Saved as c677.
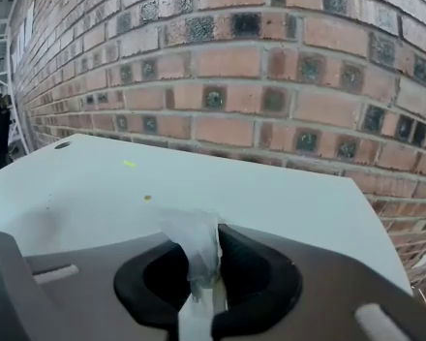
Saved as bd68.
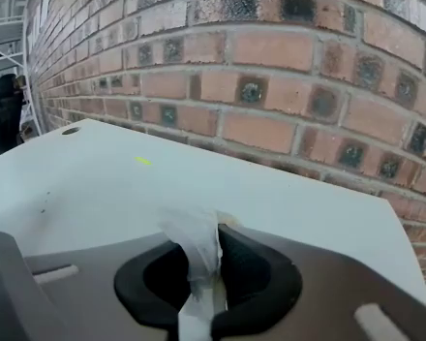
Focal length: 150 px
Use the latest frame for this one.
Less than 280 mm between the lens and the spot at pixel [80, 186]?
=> yes
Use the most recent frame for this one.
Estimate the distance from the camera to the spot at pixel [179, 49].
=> 190 mm
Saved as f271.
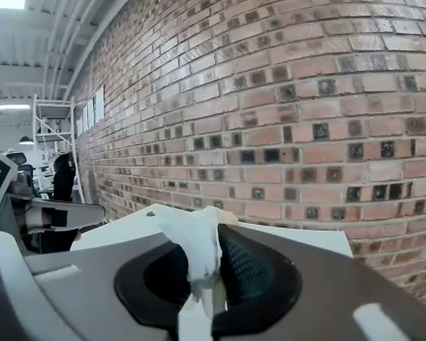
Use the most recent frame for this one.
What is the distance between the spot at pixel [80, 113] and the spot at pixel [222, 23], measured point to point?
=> 2062 mm
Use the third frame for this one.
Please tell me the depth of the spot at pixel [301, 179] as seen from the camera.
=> 391 mm
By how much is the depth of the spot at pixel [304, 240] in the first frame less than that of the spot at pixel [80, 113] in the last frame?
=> 1289 mm
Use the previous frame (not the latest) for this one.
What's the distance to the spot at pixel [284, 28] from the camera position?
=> 124 mm
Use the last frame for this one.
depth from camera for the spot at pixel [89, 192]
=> 1590 mm
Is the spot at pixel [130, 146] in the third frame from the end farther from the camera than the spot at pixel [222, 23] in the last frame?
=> no
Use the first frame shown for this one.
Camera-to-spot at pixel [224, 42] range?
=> 181 mm
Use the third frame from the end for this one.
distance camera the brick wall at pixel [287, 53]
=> 165 mm
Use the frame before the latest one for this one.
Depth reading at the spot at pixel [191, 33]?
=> 169 mm
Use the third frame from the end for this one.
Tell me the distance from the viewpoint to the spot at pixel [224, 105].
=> 238 mm
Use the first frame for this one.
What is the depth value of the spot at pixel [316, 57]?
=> 153 mm
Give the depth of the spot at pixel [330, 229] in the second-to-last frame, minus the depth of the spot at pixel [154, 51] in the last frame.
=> -445 mm
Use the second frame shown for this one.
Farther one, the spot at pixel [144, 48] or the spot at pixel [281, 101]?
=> the spot at pixel [144, 48]
